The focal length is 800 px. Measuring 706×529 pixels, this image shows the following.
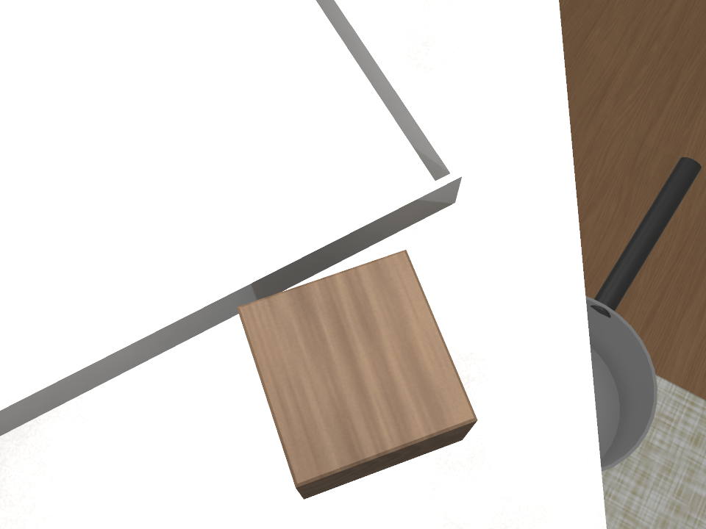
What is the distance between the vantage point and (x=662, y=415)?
0.80 m

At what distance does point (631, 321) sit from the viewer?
146.9 centimetres

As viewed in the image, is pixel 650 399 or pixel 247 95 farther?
pixel 650 399

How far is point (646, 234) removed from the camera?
2.460ft

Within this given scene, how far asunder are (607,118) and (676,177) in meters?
0.92

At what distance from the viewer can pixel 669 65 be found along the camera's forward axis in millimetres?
1671

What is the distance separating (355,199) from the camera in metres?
0.28

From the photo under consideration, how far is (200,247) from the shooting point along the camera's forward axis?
27.1 centimetres

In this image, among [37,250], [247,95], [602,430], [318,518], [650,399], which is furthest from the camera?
[602,430]

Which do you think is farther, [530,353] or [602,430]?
[602,430]

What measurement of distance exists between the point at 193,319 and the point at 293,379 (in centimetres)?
4.6

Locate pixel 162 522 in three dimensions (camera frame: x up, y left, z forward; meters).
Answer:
(-0.078, 0.058, 0.241)

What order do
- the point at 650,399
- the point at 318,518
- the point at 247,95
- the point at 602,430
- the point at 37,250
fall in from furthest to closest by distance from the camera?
1. the point at 602,430
2. the point at 650,399
3. the point at 247,95
4. the point at 37,250
5. the point at 318,518

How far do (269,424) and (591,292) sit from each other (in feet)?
4.35

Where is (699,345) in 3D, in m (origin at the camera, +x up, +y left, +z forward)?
(-0.148, -0.631, 1.451)

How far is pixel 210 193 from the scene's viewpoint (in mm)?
278

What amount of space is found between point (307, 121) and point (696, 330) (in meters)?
1.35

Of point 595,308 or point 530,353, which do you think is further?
point 595,308

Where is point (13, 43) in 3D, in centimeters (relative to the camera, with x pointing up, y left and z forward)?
(8.4, 12.8, 30.2)

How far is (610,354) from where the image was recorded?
792 mm

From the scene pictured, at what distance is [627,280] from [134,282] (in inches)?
22.84

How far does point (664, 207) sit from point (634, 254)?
54 mm

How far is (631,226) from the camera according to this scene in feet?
5.05
